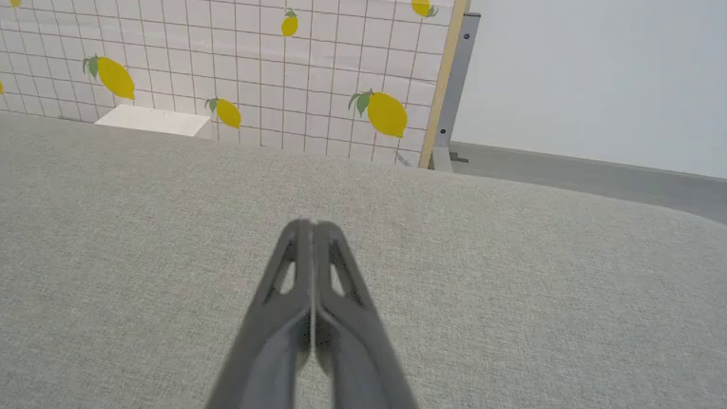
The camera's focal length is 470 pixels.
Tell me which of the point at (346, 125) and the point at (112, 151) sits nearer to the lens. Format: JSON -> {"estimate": "point at (112, 151)"}
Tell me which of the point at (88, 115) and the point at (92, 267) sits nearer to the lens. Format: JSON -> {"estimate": "point at (92, 267)"}
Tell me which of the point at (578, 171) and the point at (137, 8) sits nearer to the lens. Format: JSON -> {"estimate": "point at (137, 8)"}
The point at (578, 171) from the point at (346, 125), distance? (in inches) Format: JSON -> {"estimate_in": 23.1}
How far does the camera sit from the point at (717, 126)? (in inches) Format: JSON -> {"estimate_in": 42.9}
